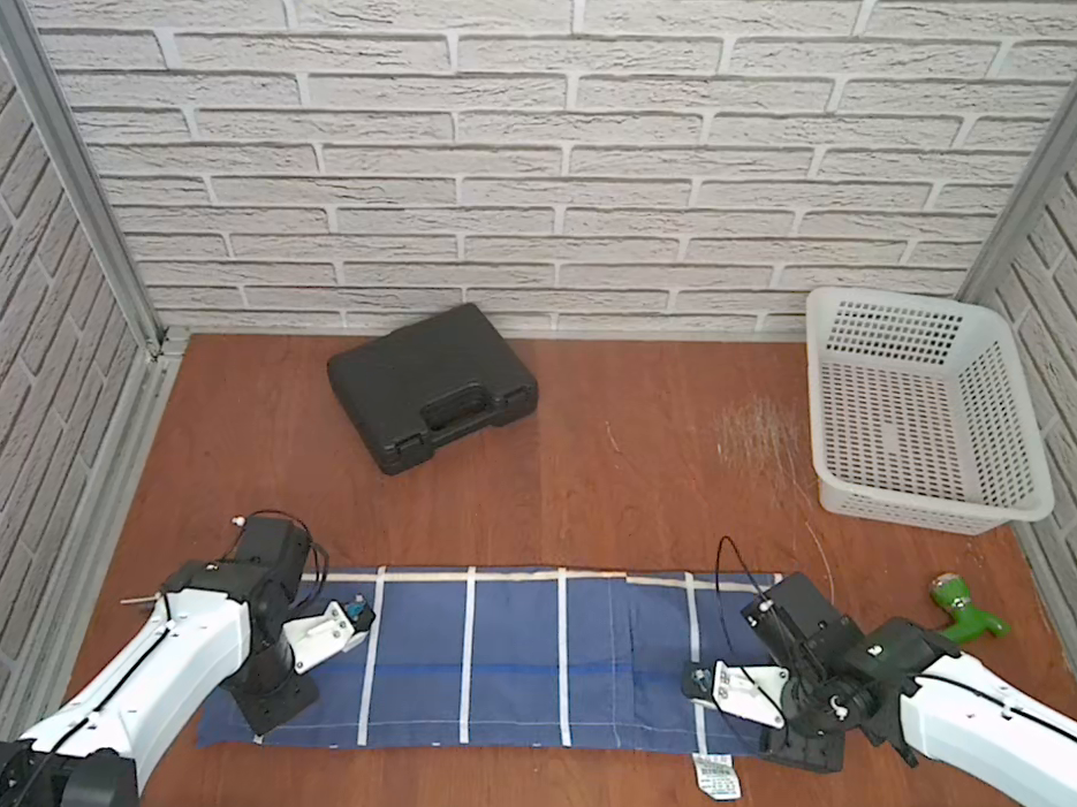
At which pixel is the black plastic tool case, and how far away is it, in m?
(438, 378), 1.115 m
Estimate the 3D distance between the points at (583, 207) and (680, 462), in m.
0.36
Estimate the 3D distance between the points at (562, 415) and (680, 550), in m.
0.25
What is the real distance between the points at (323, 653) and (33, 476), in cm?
44.4
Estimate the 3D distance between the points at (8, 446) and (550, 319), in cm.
72.0
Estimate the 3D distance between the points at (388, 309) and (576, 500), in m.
0.41
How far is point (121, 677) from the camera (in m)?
0.51
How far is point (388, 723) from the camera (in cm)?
87.2
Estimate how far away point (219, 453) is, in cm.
110.3
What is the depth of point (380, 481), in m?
1.07
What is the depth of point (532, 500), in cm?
105.9
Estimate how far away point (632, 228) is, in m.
1.13
